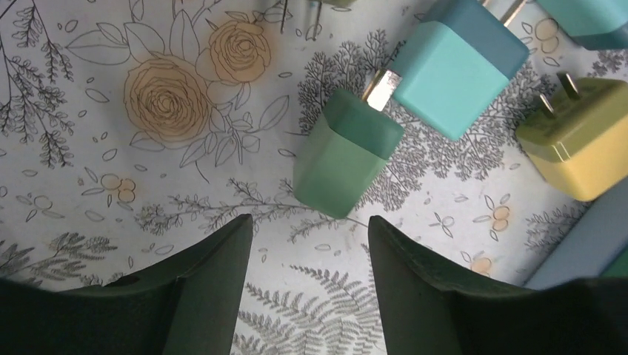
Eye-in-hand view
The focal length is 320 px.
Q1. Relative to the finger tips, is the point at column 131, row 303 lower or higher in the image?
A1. In the image, the point at column 131, row 303 appears lower than the finger tips.

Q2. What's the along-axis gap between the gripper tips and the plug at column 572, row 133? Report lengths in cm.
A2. That'd be 2.3cm.

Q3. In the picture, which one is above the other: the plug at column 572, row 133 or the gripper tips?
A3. In the picture, the plug at column 572, row 133 is above the gripper tips.

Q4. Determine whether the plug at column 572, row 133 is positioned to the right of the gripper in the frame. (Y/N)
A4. Y

